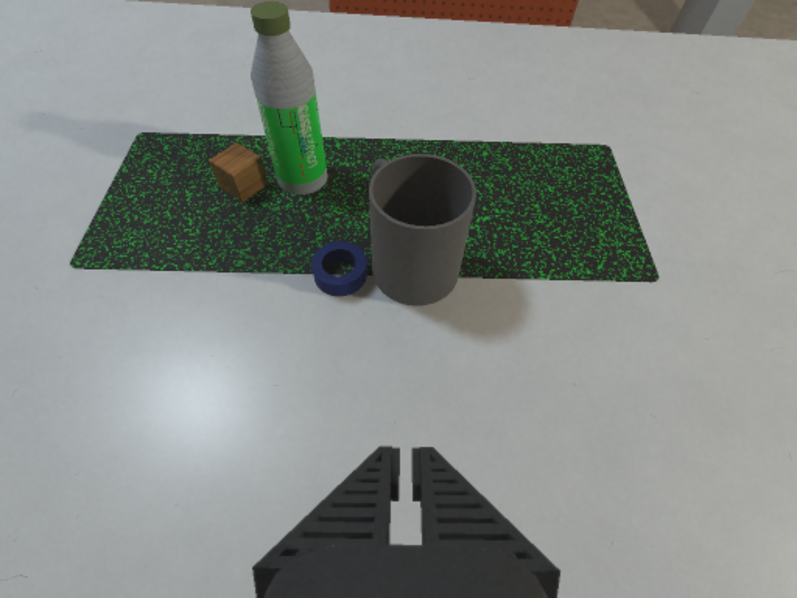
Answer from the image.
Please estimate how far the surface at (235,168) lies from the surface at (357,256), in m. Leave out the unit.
0.16
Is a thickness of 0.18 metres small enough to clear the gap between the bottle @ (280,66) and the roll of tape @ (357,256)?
No
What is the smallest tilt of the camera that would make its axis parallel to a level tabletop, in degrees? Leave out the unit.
56
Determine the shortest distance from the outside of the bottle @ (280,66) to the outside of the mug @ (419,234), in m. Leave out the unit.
0.08
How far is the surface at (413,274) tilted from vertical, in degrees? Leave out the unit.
0
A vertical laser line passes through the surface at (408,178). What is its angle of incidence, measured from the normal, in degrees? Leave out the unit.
90
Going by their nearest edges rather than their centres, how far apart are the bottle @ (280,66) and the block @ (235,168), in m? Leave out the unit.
0.01
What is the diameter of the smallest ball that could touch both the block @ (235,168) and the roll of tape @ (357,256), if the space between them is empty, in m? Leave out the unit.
0.12
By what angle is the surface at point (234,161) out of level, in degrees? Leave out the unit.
0
